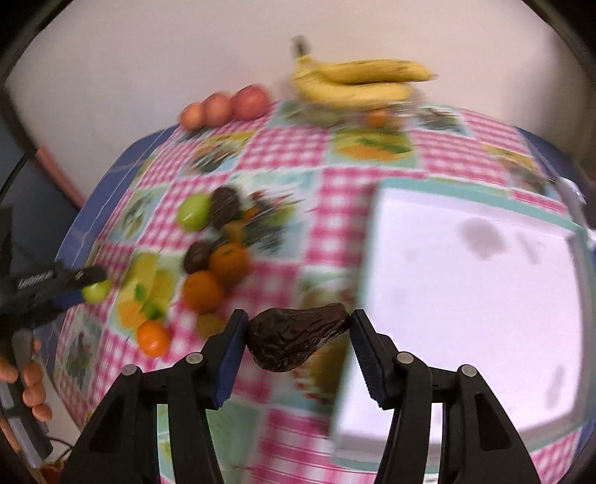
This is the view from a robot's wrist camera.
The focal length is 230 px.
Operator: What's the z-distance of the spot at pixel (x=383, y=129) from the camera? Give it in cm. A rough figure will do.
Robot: 27
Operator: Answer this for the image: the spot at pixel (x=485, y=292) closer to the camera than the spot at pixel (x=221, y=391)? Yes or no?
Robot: no
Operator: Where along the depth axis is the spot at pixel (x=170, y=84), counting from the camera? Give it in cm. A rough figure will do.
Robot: 39
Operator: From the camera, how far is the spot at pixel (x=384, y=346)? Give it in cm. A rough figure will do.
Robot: 8
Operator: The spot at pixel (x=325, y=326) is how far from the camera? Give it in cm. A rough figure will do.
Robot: 11
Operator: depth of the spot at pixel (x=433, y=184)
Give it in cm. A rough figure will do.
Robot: 18
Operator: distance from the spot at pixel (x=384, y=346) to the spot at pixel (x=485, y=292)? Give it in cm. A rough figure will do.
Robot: 14
